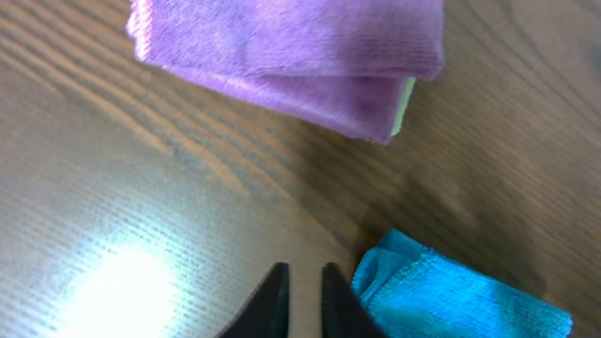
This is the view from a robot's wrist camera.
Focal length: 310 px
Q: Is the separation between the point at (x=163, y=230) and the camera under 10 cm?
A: Nope.
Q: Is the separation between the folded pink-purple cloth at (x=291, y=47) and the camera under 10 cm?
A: Nope.
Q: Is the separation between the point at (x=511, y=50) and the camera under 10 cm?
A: Nope.
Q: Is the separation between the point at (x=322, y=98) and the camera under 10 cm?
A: Nope.
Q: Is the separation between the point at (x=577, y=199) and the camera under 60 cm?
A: Yep.
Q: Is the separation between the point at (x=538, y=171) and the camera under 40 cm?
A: Yep.
